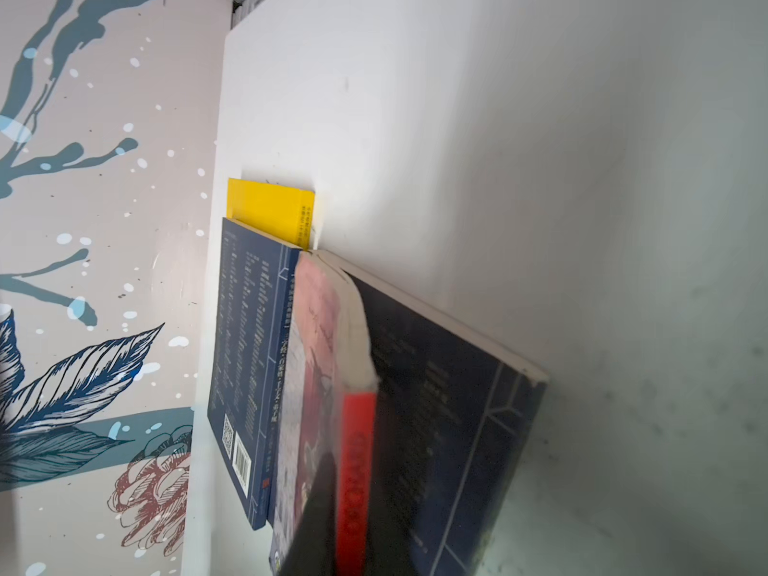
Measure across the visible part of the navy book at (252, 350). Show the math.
Physical size ≈ 18.6 cm
Edge pixels: (240, 499), (262, 232)
Size in pixels = √((262 − 240)² + (499 − 232)²) = 268 px
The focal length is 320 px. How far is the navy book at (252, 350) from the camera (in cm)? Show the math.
Distance from the camera = focal length × physical size / size in pixels = 320 × 18.6 / 268 = 22.2 cm
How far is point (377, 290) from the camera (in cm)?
13.9
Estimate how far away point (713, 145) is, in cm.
6.8
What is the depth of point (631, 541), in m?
0.08
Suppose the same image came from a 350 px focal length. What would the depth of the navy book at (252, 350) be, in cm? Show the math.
Distance from the camera = focal length × physical size / size in pixels = 350 × 18.6 / 268 = 24.3 cm
